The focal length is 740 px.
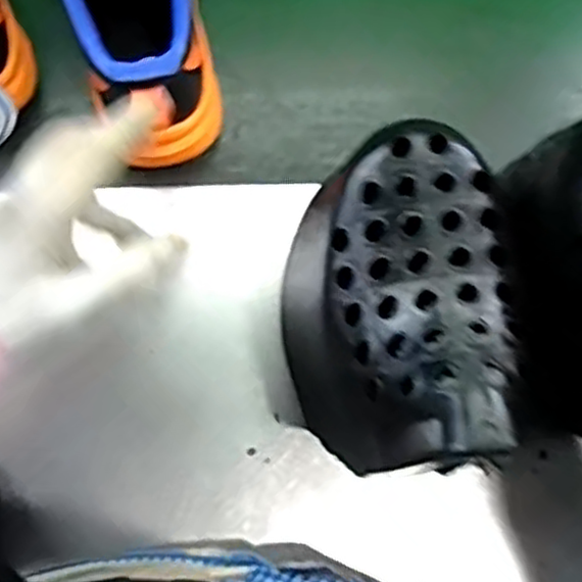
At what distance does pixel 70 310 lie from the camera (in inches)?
11.74

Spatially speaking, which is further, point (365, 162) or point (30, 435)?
point (30, 435)

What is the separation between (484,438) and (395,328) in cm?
5.6

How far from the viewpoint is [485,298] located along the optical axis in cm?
30.1

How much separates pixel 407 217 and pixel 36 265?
0.155 metres

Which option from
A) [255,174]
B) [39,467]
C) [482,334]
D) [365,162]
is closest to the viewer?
[482,334]

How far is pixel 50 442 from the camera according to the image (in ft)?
1.406

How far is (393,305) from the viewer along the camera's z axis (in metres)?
0.310

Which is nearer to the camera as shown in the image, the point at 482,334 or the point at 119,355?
the point at 482,334

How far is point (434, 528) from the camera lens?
0.443 m

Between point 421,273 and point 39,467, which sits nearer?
point 421,273

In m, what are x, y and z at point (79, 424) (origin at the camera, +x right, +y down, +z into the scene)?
(-0.125, 0.078, 0.435)

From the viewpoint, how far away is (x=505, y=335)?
0.296 m

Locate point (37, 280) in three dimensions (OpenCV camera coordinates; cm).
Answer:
(-10.3, -0.4, 29.5)

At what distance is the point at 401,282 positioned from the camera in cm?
31.1

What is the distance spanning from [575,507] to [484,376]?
20.1 cm

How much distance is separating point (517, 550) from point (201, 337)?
0.211m

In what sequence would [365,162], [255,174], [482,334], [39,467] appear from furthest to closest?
[255,174] > [39,467] > [365,162] > [482,334]

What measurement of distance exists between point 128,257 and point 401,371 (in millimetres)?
119

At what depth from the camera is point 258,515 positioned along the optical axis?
433 millimetres

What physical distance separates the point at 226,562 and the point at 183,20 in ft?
0.966

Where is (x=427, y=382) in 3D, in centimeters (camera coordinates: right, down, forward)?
(5.1, 3.4, 29.4)

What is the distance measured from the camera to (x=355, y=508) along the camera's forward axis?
0.443m
